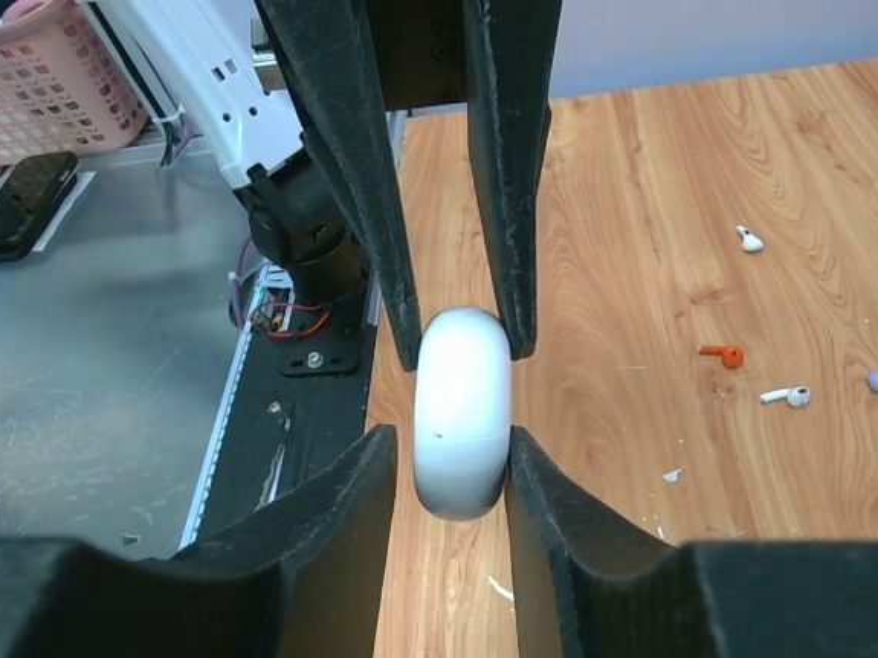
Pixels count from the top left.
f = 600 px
Q1. Along the approach axis only, how far from the fingertips to the white earbud at (796, 396)?
A1. Approximately 172 mm

Q2. I need to line up with the white earbud at (796, 396). How far sideways?
A2. 234 mm right

